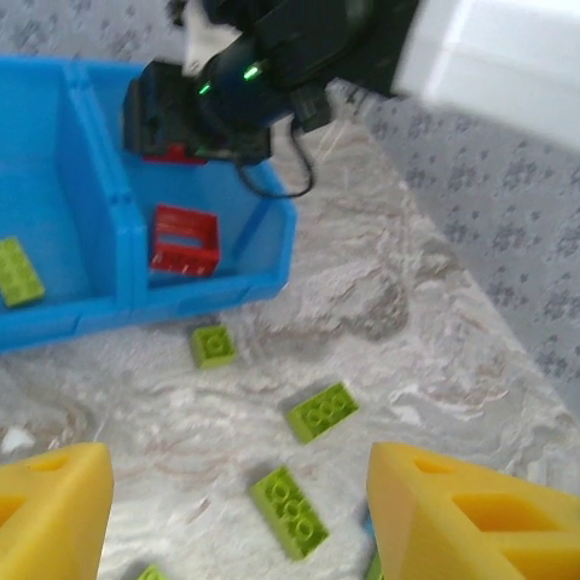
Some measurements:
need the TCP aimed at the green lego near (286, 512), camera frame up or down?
Camera frame says down.

